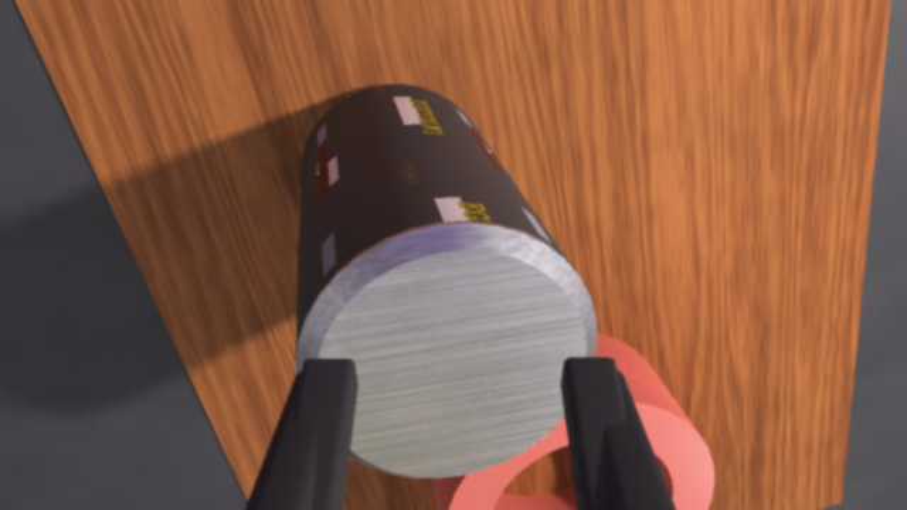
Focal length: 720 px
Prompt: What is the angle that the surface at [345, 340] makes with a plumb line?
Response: 90 deg.

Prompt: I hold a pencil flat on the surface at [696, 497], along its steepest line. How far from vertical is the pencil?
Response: 90 deg.

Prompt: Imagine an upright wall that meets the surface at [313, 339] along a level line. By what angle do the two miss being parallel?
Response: 45 deg.

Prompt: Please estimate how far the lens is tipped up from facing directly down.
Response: 29 deg.

